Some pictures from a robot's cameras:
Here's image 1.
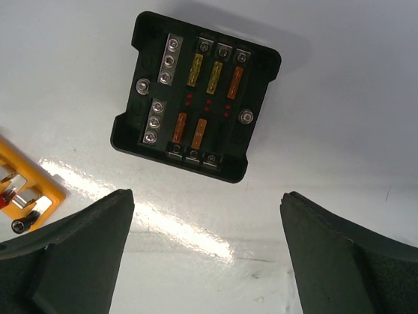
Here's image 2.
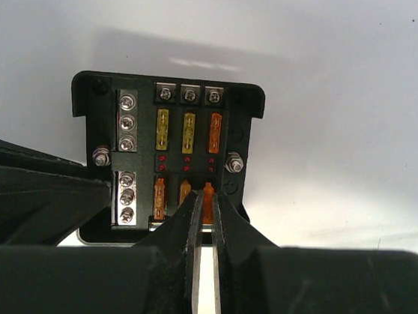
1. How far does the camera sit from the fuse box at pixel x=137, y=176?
~149 mm.
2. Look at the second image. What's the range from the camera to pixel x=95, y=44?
~155 mm.
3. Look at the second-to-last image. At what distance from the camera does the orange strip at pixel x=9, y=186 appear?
~219 mm.
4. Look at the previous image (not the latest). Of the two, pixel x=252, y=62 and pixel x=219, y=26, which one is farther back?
Pixel x=219, y=26.
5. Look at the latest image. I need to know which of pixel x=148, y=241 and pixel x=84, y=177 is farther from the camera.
Pixel x=84, y=177.
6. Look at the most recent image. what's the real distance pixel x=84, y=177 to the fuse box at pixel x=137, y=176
~28 mm.
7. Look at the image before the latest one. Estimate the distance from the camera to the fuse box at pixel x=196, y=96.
~184 mm.
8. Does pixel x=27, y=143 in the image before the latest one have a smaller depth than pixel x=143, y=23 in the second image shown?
No.
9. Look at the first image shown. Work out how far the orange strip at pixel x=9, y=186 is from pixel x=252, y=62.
~197 mm.
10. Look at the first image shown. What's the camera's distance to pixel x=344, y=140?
~216 mm.
